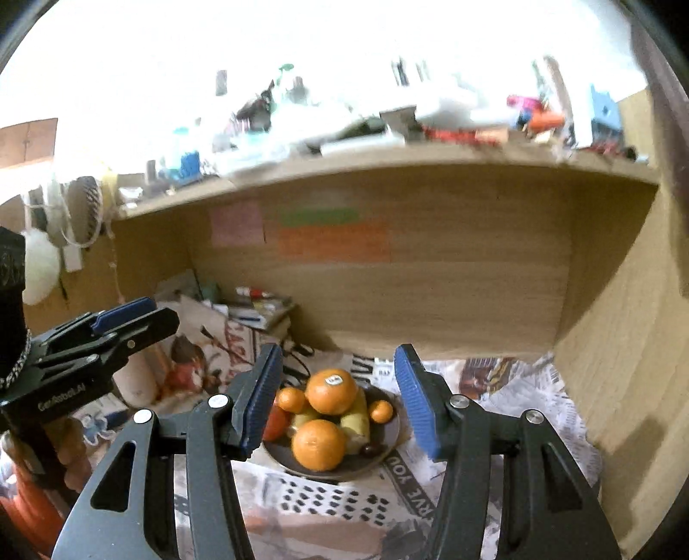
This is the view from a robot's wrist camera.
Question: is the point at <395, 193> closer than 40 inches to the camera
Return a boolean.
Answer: True

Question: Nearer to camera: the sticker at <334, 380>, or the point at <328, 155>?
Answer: The point at <328, 155>.

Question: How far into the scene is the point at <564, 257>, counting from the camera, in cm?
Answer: 30.9 centimetres.

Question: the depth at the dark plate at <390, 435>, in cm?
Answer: 30.0 centimetres.

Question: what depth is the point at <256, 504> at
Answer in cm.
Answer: 21.4 centimetres.

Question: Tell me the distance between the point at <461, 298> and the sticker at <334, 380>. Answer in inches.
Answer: 9.5 inches.

